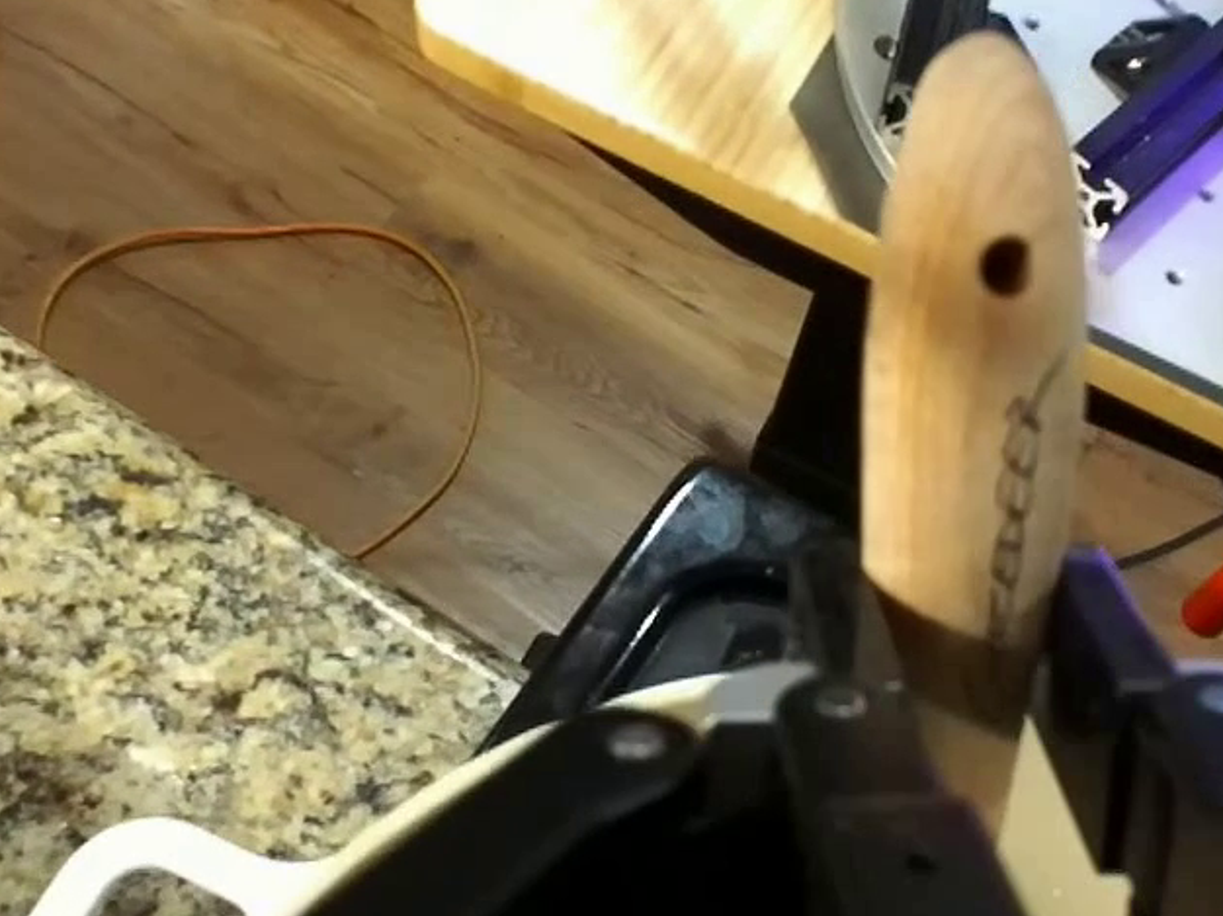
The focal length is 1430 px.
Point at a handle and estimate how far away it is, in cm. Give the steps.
Position in the image: (975, 297)
Edges: (863, 427), (1079, 437)
Apparent span = √((1079 - 863)² + (437 - 427)²) = 216 px
Actual span ≈ 2.2 cm
Depth = focal length × actual span / apparent span = 1430 × 2.2 / 216 = 14.6 cm
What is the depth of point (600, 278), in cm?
153.0
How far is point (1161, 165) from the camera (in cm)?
46.5
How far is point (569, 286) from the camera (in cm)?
151.9
